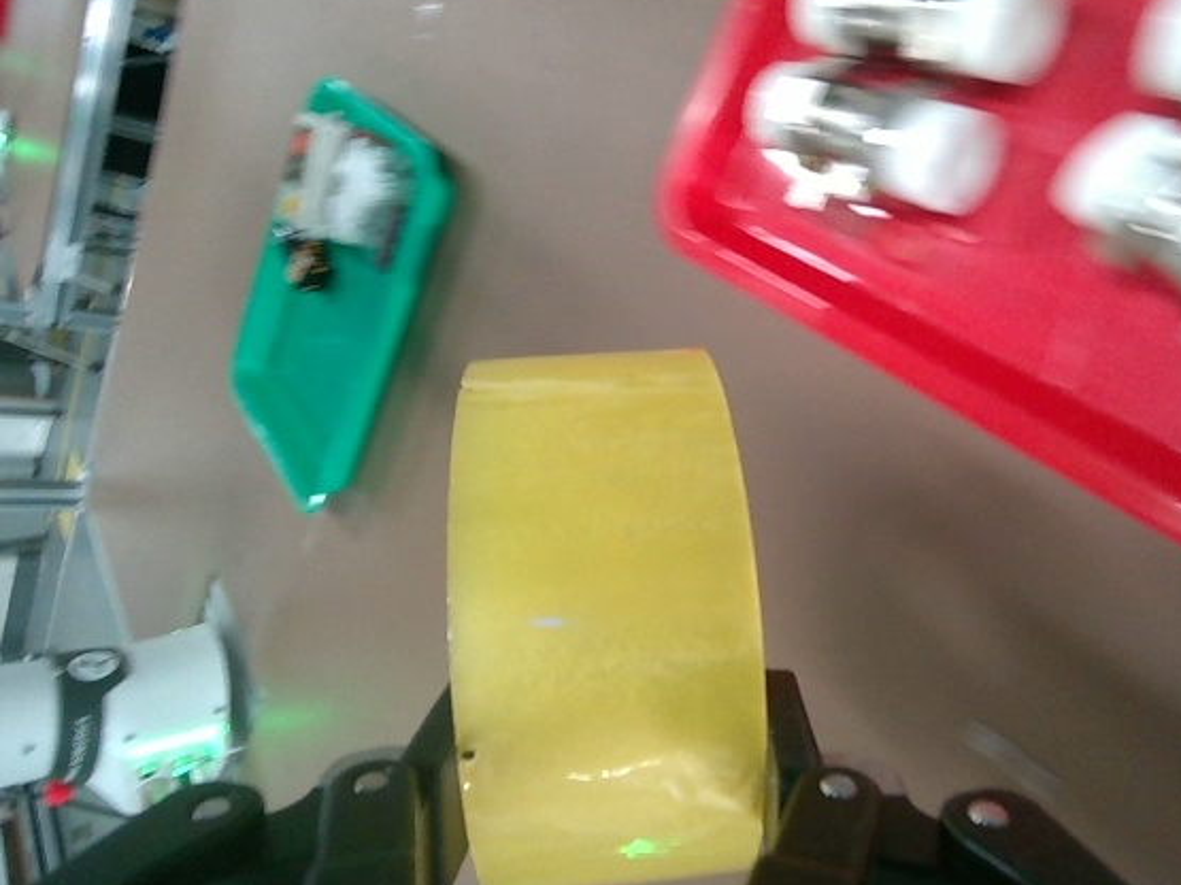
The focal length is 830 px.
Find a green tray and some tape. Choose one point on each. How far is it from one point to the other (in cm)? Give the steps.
Green tray: at (320, 352), depth: about 77.4 cm
Tape: at (607, 666), depth: about 12.5 cm
Gap across the image: about 34.7 cm
Depth gap = 77.4 - 12.5 = 64.9 cm
Total distance = sqrt(gap across the image^2 + depth gap^2) = sqrt(34.7^2 + 64.9^2) = 73.6 cm
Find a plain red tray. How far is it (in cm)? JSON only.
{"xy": [990, 309], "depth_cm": 34.6}
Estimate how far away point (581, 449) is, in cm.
14.0
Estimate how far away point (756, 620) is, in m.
0.13
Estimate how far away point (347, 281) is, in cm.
74.6
